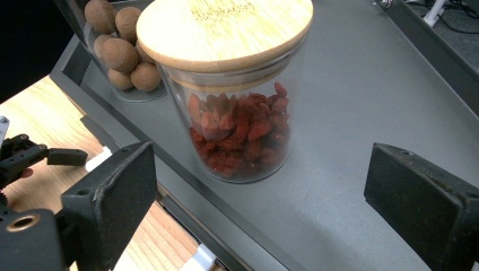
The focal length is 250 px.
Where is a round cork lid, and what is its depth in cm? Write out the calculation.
Location: (203, 36)
Edge pixels: (138, 36), (304, 36)
Apparent span = 304 - 138 = 166 px
Actual span ~ 5.7 cm
Depth = focal length * actual span / apparent span = 250 * 5.7 / 166 = 8.6 cm
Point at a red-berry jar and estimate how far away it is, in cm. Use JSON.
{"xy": [224, 47], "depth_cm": 7.8}
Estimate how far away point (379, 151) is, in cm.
8.3
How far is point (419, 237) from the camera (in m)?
0.068
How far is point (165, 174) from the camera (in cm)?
12.9
